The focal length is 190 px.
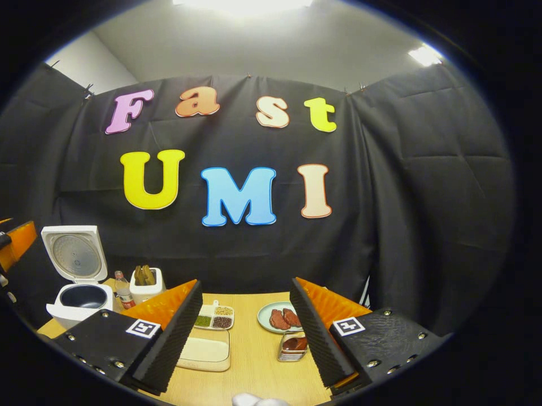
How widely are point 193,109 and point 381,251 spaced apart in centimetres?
124.8

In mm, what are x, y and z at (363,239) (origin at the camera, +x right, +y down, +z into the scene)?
(510, 216, 879)

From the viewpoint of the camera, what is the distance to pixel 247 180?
83.2cm

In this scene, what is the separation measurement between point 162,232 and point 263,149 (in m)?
0.659

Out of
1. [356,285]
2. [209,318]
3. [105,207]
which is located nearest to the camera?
[209,318]

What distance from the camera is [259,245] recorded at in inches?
33.14

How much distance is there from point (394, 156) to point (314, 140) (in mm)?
462

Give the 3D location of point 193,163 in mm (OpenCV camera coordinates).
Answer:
(-348, -209, 756)

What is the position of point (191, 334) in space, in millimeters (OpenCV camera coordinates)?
(-239, 495, 403)

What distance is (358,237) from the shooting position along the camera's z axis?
89.9cm

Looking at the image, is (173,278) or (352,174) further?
(352,174)

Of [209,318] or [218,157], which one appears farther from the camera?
[218,157]

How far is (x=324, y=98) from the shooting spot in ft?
3.253

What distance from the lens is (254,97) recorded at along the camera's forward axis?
0.856 m

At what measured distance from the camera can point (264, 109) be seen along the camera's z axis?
874 millimetres

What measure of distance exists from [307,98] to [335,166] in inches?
20.46

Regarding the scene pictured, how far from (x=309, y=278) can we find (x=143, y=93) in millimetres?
1516

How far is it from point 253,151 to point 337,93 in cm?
87.3

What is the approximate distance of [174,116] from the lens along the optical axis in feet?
2.364

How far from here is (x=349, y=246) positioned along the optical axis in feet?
2.984

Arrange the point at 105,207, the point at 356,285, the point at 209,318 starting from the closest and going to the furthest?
the point at 209,318
the point at 105,207
the point at 356,285

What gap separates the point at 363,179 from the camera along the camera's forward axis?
0.952m

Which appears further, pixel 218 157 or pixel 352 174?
pixel 352 174
